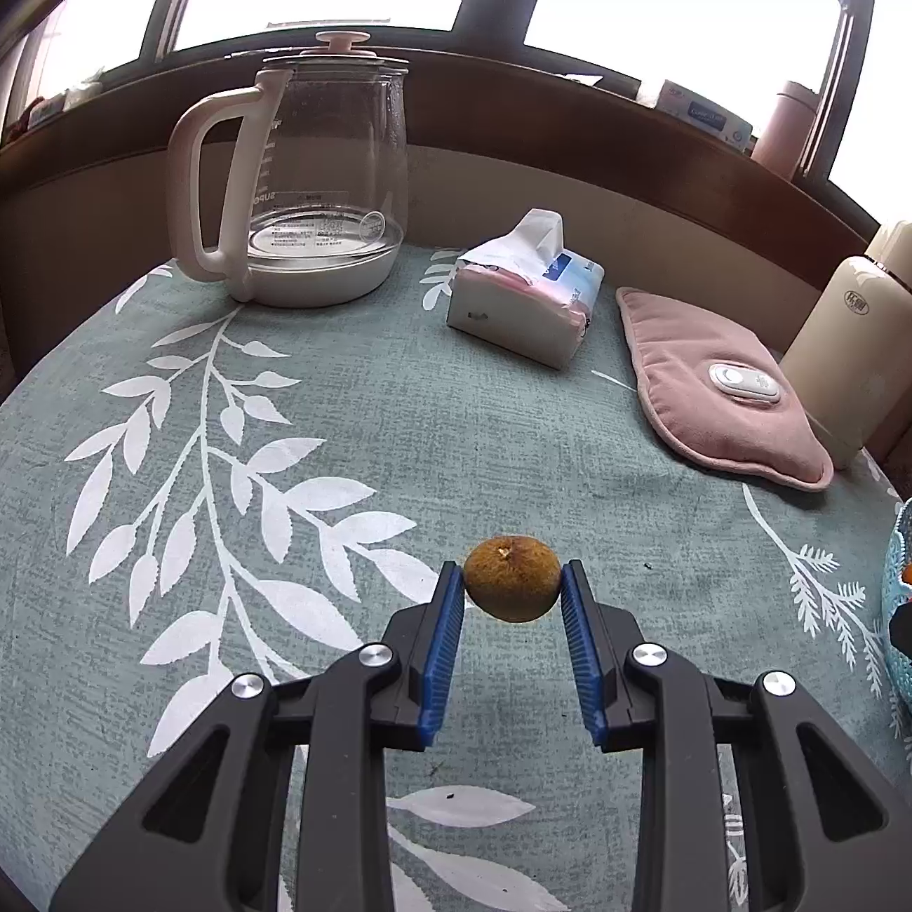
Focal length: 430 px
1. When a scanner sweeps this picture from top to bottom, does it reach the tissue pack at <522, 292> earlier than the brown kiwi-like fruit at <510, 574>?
yes
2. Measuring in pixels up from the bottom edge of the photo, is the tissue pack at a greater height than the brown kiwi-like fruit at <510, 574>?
yes
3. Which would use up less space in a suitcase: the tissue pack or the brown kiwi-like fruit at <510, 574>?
the brown kiwi-like fruit
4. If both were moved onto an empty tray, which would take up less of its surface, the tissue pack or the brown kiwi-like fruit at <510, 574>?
the brown kiwi-like fruit
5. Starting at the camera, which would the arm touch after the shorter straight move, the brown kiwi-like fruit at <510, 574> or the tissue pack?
the brown kiwi-like fruit
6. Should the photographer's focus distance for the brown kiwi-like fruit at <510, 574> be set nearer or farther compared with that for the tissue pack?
nearer
